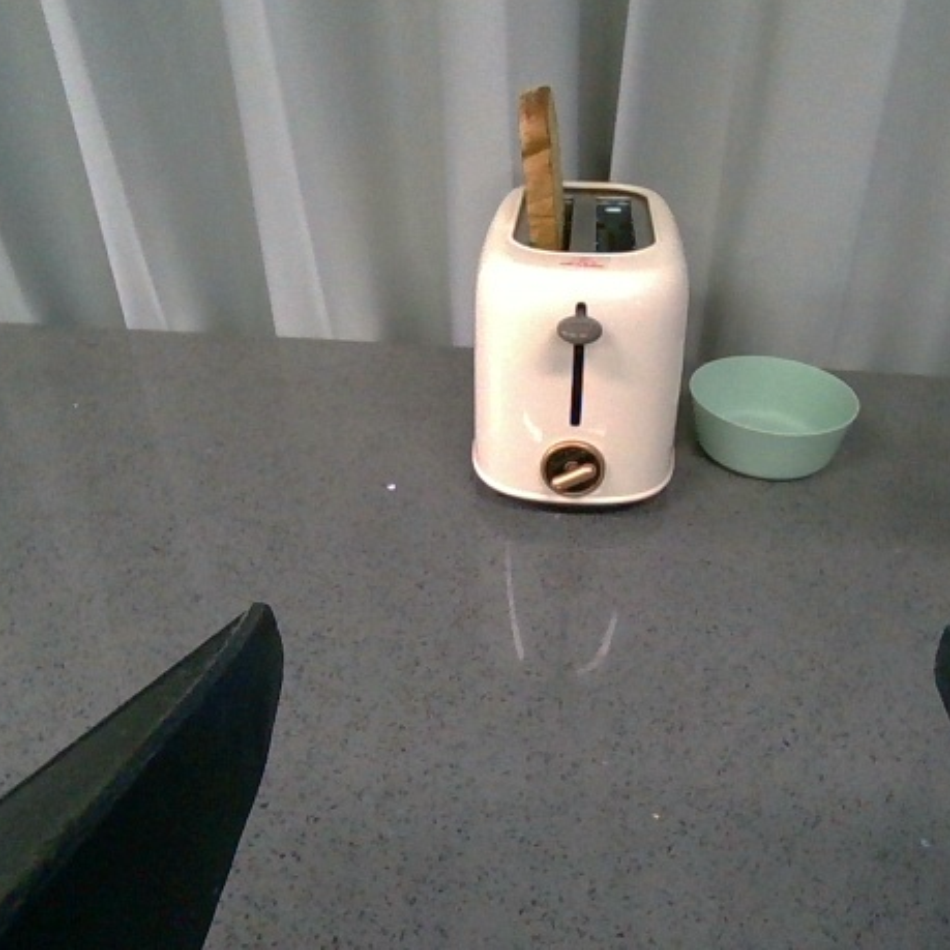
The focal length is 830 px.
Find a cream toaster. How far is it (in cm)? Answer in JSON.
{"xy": [578, 323], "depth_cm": 45.0}
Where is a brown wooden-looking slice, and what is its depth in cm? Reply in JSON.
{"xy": [541, 158], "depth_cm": 50.4}
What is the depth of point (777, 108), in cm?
63.9
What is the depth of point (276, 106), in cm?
65.1
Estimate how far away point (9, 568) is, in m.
0.496
